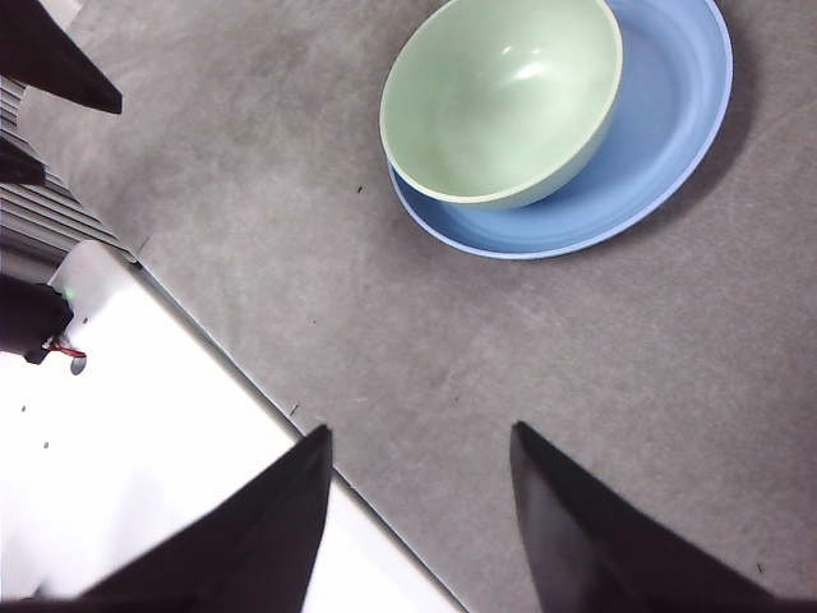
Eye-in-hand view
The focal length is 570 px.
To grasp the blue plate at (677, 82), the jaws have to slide right.
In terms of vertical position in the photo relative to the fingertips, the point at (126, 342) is further up.
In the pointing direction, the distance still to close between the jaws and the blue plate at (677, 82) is 24.4 cm.
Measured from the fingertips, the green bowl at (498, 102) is 29.9 cm away.
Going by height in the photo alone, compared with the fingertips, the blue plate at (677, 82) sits higher.
